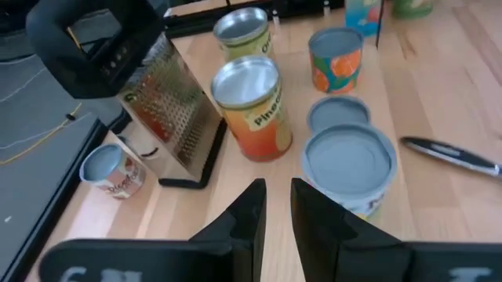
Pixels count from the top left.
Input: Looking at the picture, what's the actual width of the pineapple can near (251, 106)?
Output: Approximately 5.5 cm.
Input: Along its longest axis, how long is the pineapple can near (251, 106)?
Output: Approximately 11.3 cm.
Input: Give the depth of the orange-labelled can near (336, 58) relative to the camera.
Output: Approximately 28.8 cm.
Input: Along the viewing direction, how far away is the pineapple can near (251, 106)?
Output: Approximately 22.4 cm.
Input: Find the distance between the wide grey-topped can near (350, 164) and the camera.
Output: Approximately 18.4 cm.
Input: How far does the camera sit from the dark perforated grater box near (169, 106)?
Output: Approximately 29.4 cm.
